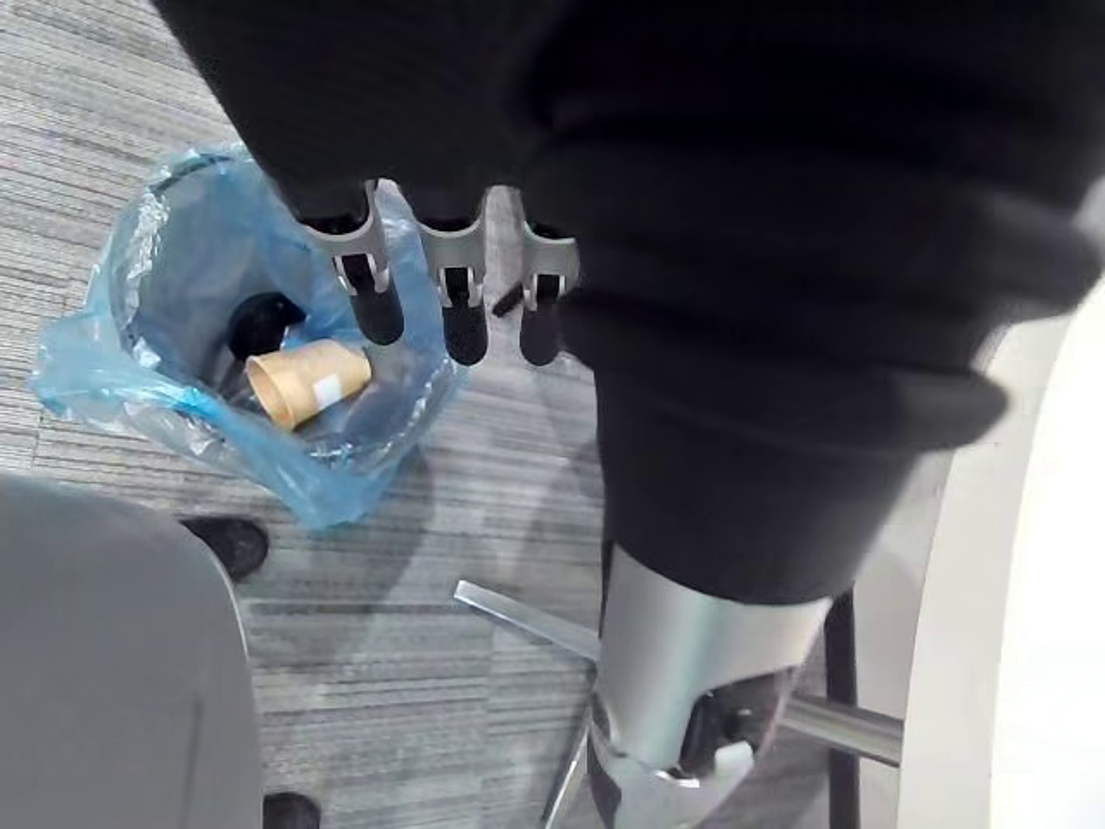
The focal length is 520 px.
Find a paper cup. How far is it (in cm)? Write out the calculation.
Pixel: (308, 382)
Edges: (298, 350), (326, 407)
Apparent size = sqrt((326 - 298)^2 + (407 - 350)^2) = 64 px
Real size ≈ 6.5 cm
Depth = focal length * real size / apparent size = 520 * 6.5 / 64 = 52.8 cm
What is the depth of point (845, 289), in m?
0.050
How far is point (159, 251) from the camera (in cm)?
32.2
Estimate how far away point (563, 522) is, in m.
0.699
